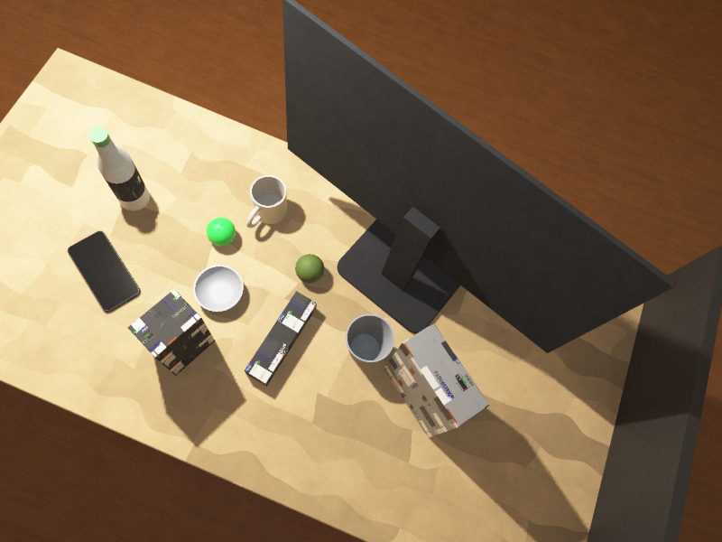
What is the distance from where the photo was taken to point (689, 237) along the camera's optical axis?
2.043m

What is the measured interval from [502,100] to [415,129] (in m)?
1.511

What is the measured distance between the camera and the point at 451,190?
2.731ft

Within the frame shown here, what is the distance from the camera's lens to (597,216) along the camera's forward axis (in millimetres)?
2035

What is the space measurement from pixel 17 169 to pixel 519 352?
1.071 meters

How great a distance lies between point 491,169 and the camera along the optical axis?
0.736 m

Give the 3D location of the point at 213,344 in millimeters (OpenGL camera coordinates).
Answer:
(-278, -139, -1115)

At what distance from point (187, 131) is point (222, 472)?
700 millimetres

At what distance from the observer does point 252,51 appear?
83.59 inches

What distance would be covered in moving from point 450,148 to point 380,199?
257 mm

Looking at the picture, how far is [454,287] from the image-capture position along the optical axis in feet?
3.908

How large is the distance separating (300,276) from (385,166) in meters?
0.328

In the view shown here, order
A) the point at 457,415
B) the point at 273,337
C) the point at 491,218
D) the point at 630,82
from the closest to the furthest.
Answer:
the point at 491,218 < the point at 457,415 < the point at 273,337 < the point at 630,82

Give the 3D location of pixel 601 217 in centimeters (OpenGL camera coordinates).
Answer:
(82.7, 18.5, -203.5)

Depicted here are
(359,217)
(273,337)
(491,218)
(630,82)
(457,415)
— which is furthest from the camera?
(630,82)

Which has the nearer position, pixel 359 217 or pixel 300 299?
pixel 300 299

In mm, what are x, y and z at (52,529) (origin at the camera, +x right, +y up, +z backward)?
(-809, -679, -1553)

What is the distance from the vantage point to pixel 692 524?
1.720 meters

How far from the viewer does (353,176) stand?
3.300 feet

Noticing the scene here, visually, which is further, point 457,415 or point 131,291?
point 131,291

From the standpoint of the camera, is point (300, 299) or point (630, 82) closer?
point (300, 299)

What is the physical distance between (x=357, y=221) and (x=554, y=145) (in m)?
1.179

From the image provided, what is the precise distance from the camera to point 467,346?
116.3 cm
